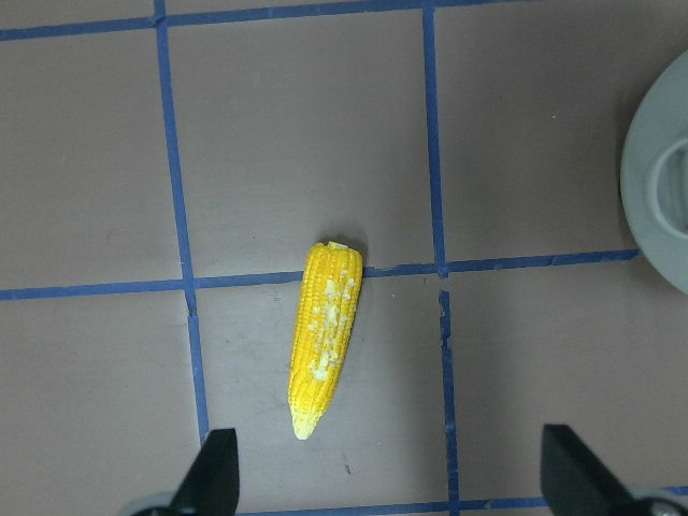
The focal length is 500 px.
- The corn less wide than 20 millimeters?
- no
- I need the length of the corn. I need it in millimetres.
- 183 millimeters
